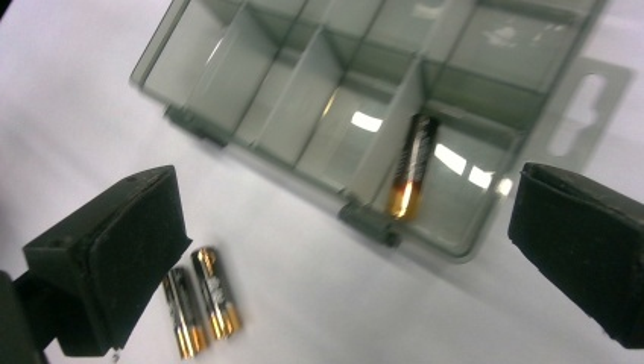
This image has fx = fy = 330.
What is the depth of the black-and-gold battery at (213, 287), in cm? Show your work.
Physical size ≈ 4.7 cm
Endpoints: (201, 249), (229, 335)
Size in pixels = sqrt((229 - 201)^2 + (335 - 249)^2) = 90 px
Depth = focal length * physical size / size in pixels = 330 * 4.7 / 90 = 17.2 cm
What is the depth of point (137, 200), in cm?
6.7
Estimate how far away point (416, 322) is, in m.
0.149
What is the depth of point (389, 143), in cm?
14.6
